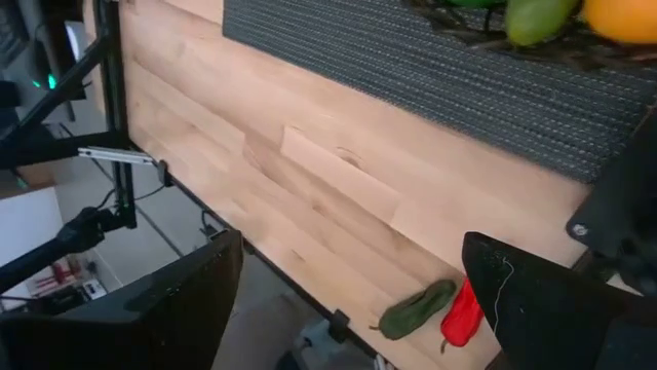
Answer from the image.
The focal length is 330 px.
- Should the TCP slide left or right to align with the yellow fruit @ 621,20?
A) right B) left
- A
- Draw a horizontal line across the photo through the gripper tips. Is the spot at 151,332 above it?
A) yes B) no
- B
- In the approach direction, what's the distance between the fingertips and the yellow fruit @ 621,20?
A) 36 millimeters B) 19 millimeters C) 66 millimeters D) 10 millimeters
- C
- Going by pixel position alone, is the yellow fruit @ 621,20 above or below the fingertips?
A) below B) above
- B
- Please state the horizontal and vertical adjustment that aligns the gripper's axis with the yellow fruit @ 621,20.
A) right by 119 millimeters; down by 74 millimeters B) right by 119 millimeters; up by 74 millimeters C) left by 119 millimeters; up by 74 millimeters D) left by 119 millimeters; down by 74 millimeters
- B
